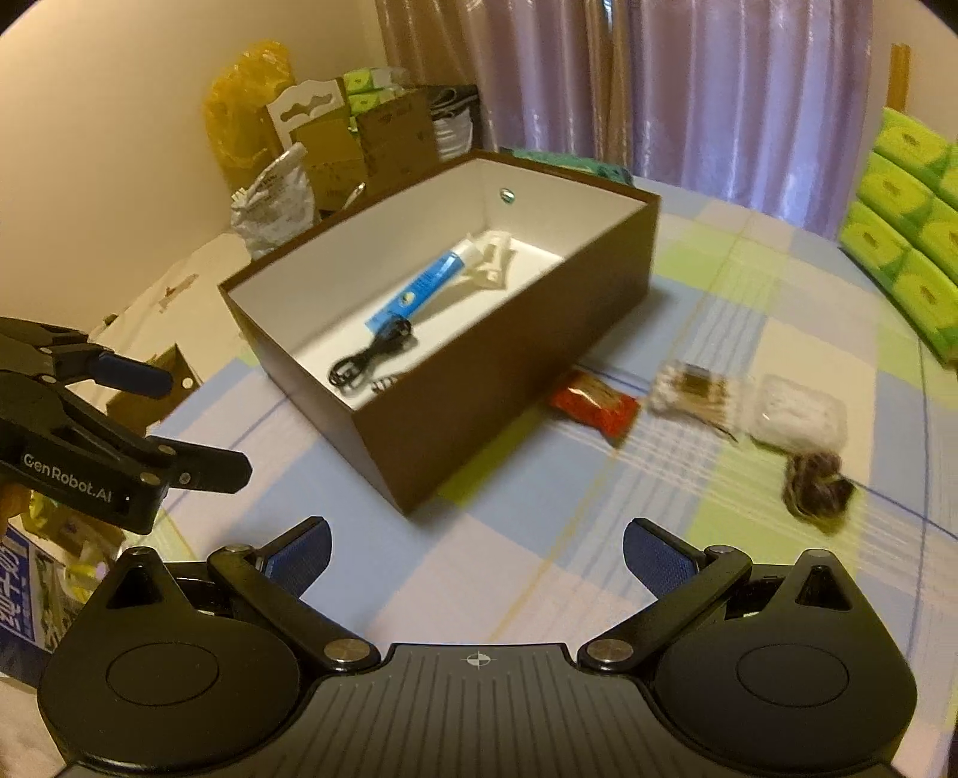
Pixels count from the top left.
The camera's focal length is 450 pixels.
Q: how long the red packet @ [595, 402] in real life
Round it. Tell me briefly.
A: Somewhere around 6 cm.
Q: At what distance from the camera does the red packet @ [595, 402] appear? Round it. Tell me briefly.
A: It's about 32 cm away.
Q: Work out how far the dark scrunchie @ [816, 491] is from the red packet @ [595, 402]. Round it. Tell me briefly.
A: I get 18 cm.
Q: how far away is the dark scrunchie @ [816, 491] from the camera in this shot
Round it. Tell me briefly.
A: Estimated at 24 cm.
